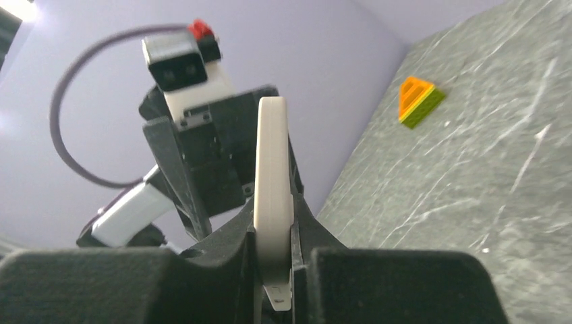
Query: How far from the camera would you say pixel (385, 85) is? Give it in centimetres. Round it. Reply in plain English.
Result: From the look of it, pixel (385, 85) is 89 cm from the camera.
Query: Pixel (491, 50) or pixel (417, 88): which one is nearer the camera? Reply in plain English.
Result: Comparing pixel (491, 50) and pixel (417, 88), the smaller distance from the camera belongs to pixel (491, 50).
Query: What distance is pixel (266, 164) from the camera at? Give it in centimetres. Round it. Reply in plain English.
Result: The camera sees pixel (266, 164) at a depth of 11 cm.
